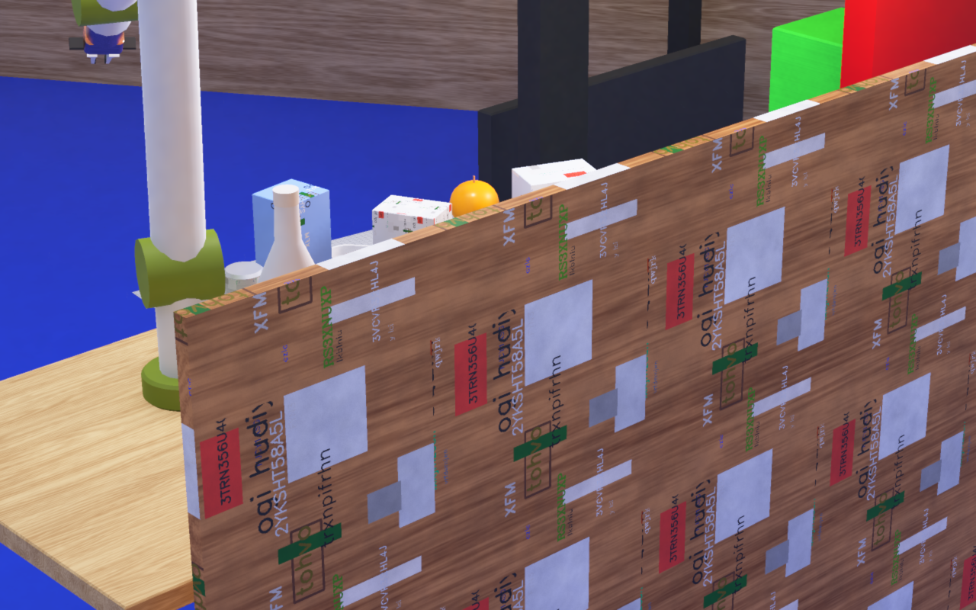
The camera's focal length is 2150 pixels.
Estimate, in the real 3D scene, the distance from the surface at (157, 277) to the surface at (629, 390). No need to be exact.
around 2ft
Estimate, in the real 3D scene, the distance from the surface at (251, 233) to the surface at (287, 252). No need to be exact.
around 8ft
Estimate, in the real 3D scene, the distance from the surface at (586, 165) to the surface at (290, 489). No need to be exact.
around 4ft
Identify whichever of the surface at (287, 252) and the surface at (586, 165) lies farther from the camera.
the surface at (586, 165)
